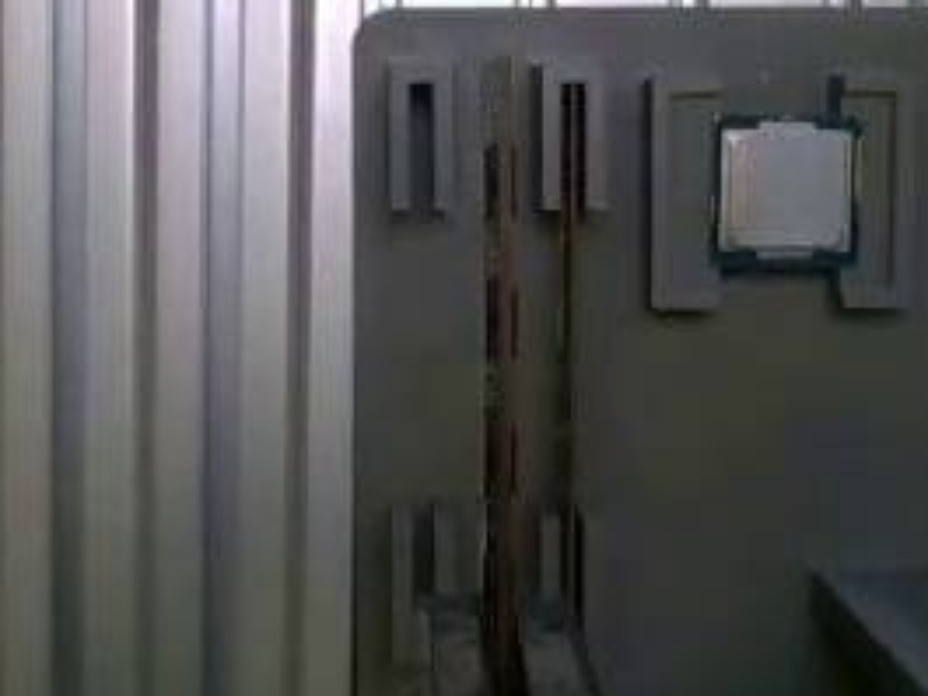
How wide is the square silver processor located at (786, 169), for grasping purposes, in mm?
approx. 34 millimetres
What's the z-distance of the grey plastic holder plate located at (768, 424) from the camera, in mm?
approx. 351 millimetres
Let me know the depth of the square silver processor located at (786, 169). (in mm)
approx. 335 millimetres
